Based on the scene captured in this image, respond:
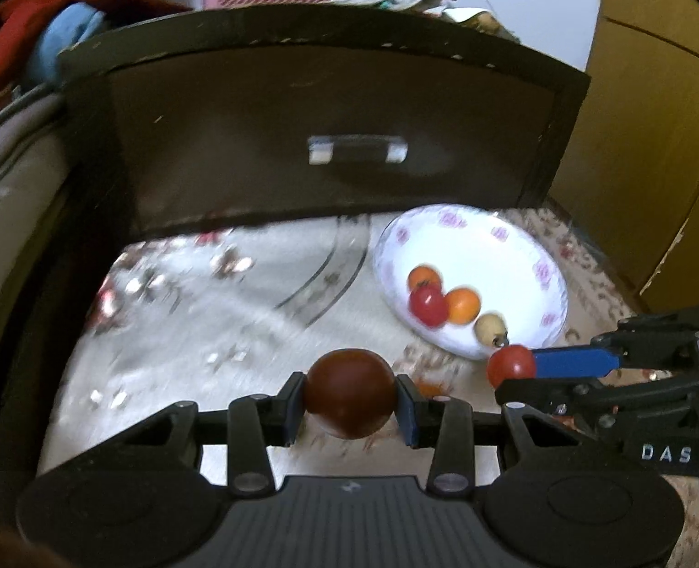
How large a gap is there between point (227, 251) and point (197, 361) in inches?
4.65

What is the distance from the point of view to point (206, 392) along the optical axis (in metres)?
0.218

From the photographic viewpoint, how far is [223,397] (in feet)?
0.715

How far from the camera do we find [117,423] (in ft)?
0.606

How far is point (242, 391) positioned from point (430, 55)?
1.050ft

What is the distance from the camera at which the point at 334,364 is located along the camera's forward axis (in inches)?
5.12

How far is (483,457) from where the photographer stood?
7.86 inches

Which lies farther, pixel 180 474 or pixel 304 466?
pixel 304 466

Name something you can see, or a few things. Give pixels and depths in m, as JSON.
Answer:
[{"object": "metal handle", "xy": [358, 149], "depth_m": 0.293}, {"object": "dark red round fruit", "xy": [349, 391], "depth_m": 0.123}, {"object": "white floral plate", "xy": [520, 259], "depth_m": 0.317}]

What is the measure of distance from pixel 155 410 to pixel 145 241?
0.637ft

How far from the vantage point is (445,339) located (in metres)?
0.236

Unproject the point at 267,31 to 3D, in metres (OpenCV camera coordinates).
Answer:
(-0.064, -0.201, 0.210)

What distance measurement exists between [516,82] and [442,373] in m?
0.298

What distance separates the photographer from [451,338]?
0.846 ft

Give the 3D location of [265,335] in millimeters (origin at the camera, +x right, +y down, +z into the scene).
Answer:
(-66, 40, 259)

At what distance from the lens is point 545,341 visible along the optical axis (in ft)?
0.764

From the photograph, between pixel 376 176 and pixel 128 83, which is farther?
pixel 376 176

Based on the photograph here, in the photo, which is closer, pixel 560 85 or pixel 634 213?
pixel 560 85
